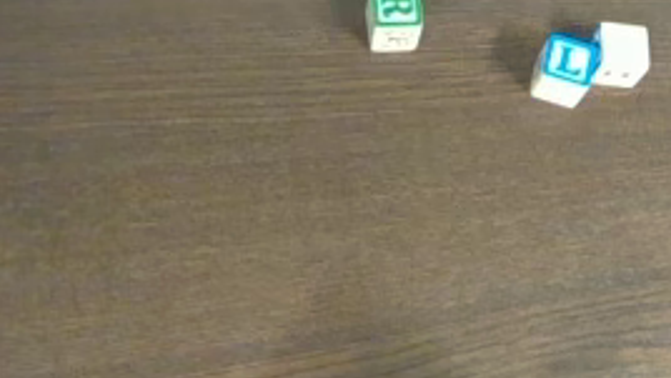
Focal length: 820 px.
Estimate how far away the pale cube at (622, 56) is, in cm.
50.8
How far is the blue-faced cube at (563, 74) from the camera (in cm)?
51.4
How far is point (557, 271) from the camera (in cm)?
47.8
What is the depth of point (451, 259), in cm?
47.1
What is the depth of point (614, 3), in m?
0.561
